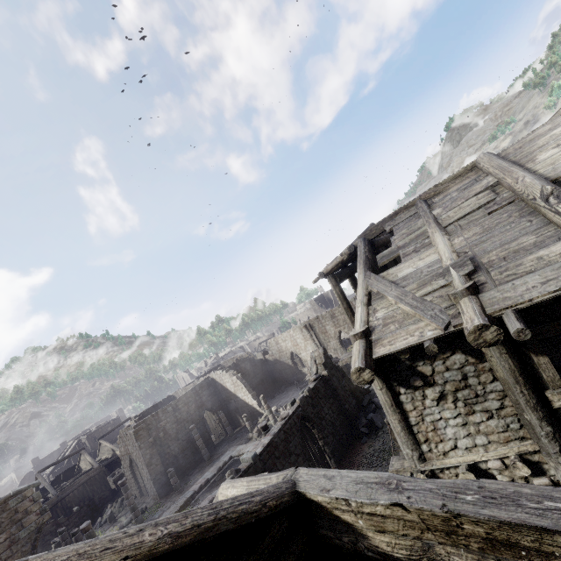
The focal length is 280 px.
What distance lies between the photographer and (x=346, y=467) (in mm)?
15172

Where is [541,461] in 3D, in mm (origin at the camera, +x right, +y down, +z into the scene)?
(5095, 3537, 5480)

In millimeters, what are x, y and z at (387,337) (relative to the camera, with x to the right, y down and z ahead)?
(2512, 1323, 6562)

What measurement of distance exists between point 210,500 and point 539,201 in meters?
25.8

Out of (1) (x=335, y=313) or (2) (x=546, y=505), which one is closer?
(2) (x=546, y=505)

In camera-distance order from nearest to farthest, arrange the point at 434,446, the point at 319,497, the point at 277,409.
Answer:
the point at 319,497 < the point at 434,446 < the point at 277,409

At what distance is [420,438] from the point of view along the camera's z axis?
21.8ft

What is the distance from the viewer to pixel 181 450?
94.0ft

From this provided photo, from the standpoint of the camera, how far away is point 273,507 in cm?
357

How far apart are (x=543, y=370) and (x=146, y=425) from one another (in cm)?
3114

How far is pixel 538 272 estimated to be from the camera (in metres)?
5.03

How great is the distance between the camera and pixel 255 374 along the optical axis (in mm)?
39906

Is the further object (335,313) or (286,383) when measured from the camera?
(286,383)

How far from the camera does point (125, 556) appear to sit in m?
2.62

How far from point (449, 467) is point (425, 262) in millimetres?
4875

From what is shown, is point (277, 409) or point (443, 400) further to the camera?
point (277, 409)

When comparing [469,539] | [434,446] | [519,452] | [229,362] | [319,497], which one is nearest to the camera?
[469,539]

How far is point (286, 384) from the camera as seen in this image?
39.6m

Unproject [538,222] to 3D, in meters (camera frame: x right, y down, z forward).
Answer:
(5.37, -1.21, 5.83)

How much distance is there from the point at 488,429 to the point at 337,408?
43.0 ft

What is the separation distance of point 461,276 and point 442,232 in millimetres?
2129

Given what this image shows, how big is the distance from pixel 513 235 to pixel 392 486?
586cm

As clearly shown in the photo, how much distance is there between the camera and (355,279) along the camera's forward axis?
47.3 feet
